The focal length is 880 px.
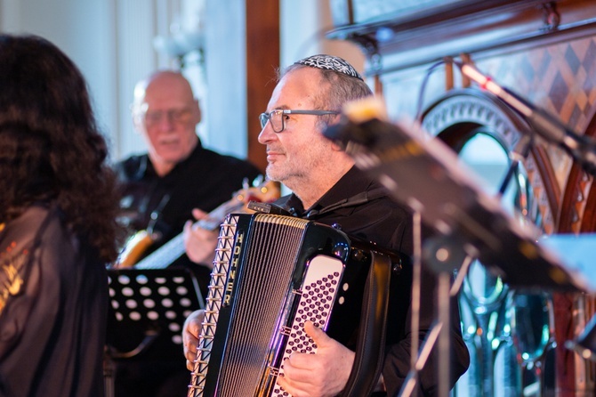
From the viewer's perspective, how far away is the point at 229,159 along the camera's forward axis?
534 centimetres

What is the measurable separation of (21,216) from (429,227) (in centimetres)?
140

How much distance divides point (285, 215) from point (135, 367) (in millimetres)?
2262

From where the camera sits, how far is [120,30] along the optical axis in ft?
28.3

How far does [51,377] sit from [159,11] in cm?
642

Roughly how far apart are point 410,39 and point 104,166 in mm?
2633

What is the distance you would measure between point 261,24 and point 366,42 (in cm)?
119

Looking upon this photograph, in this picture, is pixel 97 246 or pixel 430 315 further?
pixel 430 315

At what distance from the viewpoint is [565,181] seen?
395cm

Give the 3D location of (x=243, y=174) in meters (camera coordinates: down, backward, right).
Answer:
(-0.14, -5.23, -0.33)

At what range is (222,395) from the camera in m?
2.95

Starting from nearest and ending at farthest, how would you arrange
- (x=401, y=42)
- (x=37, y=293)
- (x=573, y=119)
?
(x=37, y=293)
(x=573, y=119)
(x=401, y=42)

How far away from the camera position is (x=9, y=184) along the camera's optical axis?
235 centimetres

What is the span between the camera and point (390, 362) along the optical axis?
9.71 ft

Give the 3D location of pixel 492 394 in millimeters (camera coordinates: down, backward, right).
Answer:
(1000, -4484, 991)

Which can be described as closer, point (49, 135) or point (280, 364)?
point (49, 135)

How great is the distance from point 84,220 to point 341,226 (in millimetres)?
967

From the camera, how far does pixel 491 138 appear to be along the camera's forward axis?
466 centimetres

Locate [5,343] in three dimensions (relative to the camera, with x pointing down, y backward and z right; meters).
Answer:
(0.38, -2.29, -0.76)

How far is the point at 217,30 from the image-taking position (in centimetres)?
623

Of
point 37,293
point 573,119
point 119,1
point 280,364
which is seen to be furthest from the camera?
point 119,1

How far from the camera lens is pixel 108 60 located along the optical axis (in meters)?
8.57

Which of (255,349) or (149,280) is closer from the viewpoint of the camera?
(255,349)
